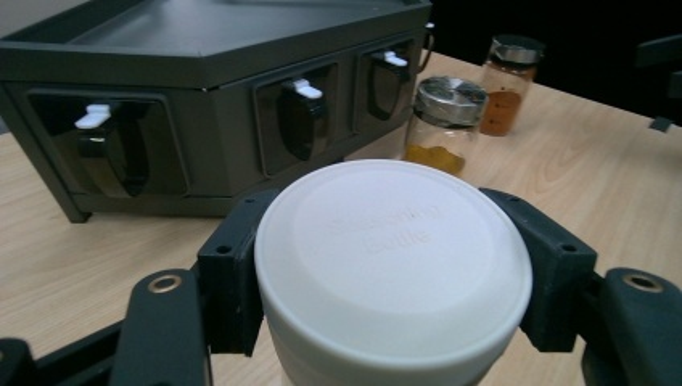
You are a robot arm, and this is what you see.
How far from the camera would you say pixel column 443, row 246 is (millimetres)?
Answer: About 74 mm.
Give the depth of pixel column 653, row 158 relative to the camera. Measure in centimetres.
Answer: It's 39.8 cm away.
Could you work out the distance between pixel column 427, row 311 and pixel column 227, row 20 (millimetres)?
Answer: About 337 mm.
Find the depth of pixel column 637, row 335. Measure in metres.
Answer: Depth: 0.053 m.
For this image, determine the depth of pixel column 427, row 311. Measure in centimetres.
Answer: I'd estimate 6.3 cm.
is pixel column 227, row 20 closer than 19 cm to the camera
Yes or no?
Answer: No
